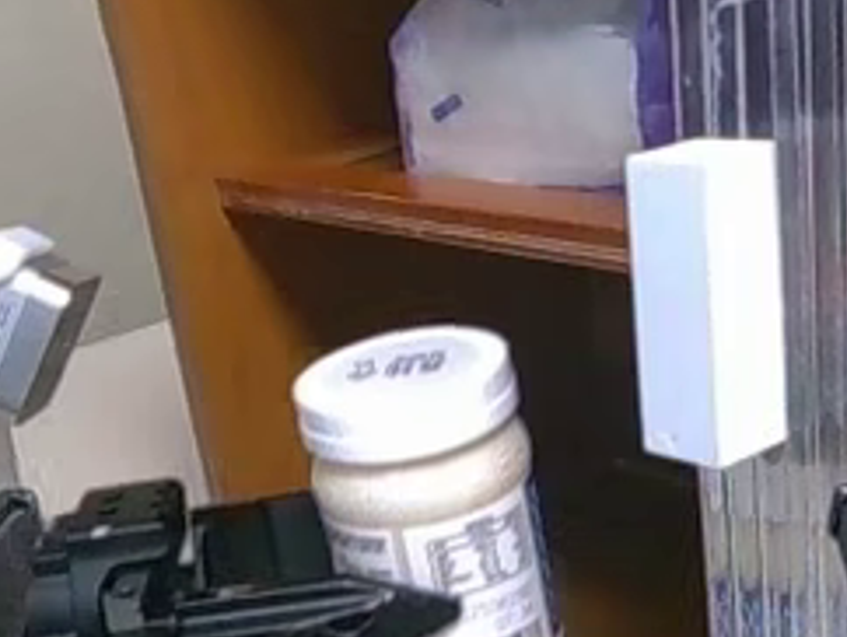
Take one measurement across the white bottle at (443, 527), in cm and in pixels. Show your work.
Real size ≈ 5.2 cm
Edge pixels: (333, 551), (535, 509)
Size in the image = √((535 − 333)² + (551 − 509)²) = 206 px
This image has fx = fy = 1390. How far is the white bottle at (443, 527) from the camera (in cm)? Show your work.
Depth = focal length × real size / size in the image = 1390 × 5.2 / 206 = 35.1 cm
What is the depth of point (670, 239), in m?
0.243
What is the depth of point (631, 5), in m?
0.305
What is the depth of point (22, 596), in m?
0.107
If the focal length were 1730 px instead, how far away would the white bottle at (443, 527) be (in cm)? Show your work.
Depth = focal length × real size / size in the image = 1730 × 5.2 / 206 = 43.7 cm
